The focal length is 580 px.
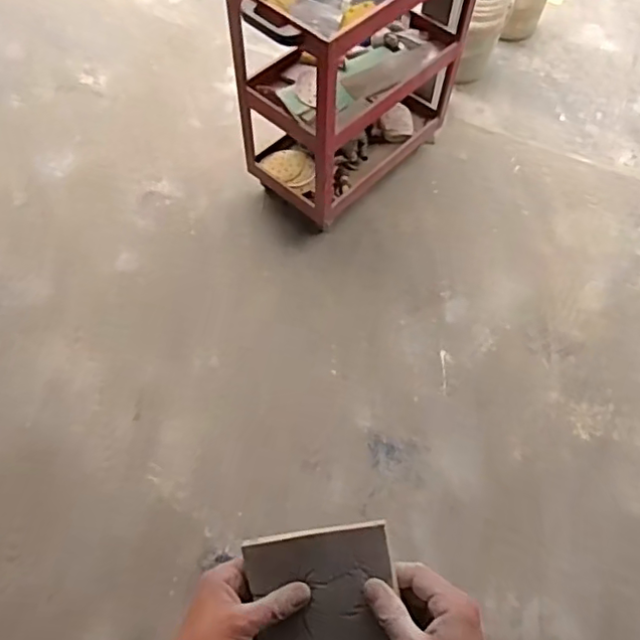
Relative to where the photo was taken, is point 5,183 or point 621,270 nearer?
point 621,270

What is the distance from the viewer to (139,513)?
4.809 feet

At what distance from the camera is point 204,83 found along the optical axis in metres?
2.248

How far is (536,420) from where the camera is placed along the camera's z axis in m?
1.597

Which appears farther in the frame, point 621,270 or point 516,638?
point 621,270

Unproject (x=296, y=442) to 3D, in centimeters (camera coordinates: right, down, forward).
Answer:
(-6.1, 32.4, 154.8)

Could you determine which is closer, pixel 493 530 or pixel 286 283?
pixel 493 530

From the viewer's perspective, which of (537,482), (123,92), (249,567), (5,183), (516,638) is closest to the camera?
(249,567)

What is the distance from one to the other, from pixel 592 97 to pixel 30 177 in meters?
2.162

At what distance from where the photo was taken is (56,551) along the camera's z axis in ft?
4.612

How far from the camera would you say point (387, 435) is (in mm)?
1572

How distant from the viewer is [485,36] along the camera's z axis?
84.24 inches

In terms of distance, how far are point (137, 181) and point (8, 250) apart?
469 mm

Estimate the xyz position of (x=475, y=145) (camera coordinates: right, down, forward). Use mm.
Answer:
(579, -650, 2097)

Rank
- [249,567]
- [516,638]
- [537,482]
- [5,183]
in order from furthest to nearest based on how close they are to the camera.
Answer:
[5,183] > [537,482] > [516,638] > [249,567]

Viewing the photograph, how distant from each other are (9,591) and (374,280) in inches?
48.65

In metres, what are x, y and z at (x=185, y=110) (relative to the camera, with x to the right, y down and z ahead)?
(-0.514, -0.808, 2.198)

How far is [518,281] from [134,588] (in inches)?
53.56

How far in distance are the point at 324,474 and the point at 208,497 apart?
30.0 centimetres

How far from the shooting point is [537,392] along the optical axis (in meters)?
1.642

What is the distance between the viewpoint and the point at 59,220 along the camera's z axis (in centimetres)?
196.6

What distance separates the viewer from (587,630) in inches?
52.19

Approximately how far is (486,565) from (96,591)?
90.9 cm
